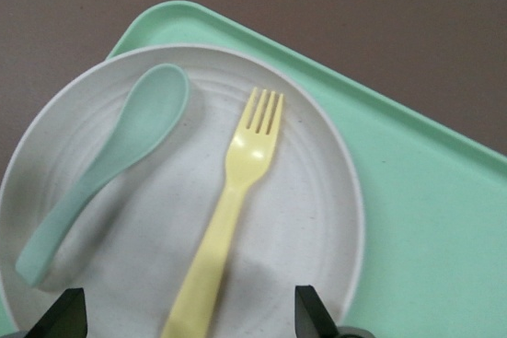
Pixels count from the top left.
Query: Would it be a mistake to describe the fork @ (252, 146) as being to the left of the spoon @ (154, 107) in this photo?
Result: Yes.
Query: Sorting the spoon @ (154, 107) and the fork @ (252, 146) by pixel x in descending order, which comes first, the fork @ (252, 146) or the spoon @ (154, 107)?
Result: The fork.
